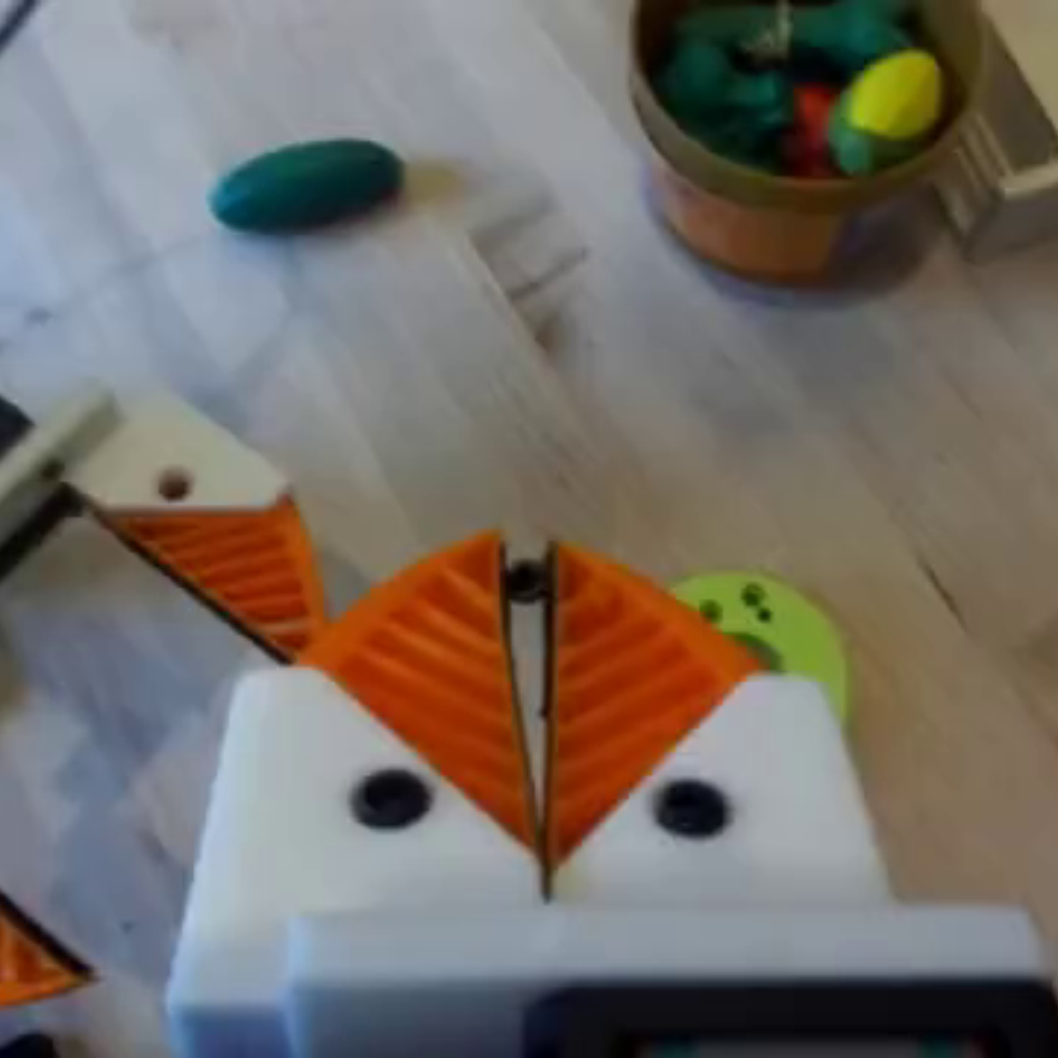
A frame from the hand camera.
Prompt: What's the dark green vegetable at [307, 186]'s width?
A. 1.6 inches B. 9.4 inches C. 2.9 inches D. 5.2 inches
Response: A. 1.6 inches

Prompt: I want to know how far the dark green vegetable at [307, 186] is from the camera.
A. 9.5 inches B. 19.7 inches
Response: B. 19.7 inches

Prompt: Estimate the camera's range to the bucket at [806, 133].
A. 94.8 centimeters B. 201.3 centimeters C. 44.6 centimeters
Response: C. 44.6 centimeters

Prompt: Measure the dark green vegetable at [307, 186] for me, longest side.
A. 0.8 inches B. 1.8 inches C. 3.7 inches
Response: C. 3.7 inches

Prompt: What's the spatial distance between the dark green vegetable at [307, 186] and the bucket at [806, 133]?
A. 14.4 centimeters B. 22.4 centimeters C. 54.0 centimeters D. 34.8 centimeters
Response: B. 22.4 centimeters

